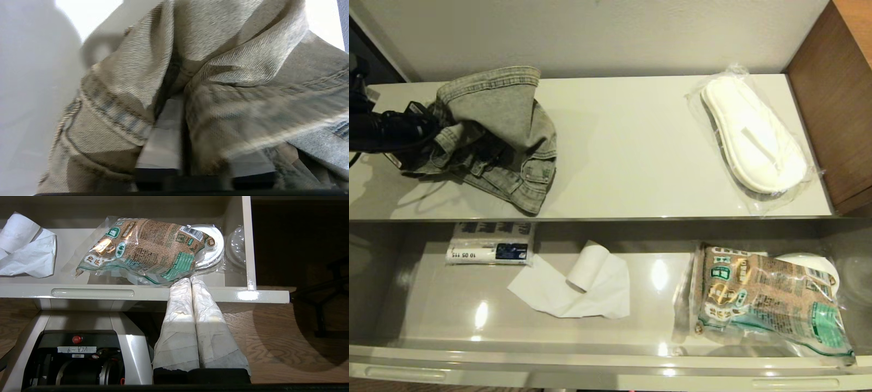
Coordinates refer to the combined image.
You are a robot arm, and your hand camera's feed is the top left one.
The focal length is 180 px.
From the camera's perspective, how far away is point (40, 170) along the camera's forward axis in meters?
0.238

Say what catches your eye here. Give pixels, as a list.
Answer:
- denim (245, 54)
